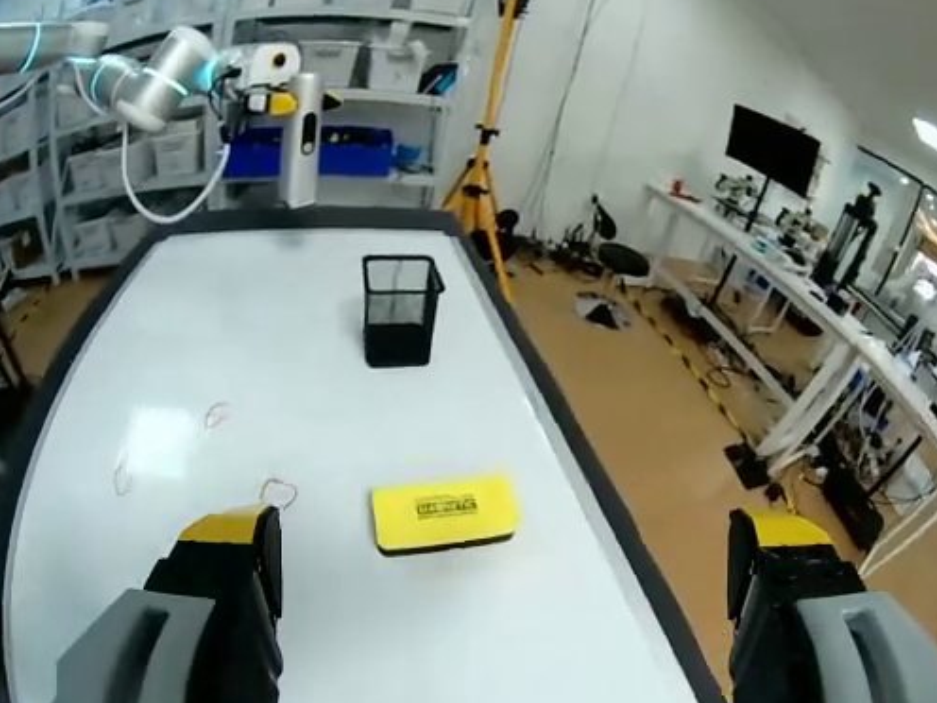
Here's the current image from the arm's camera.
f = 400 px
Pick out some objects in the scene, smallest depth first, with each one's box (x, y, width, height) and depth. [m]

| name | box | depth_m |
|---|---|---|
| yellow whiteboard eraser | [372, 474, 148, 82] | 0.278 |
| black mesh pen holder | [363, 255, 81, 114] | 0.364 |
| white storage bin | [298, 42, 63, 47] | 1.370 |
| white storage bin | [368, 43, 59, 50] | 1.461 |
| black computer monitor | [725, 106, 95, 92] | 1.613 |
| black office chair | [576, 198, 74, 131] | 1.930 |

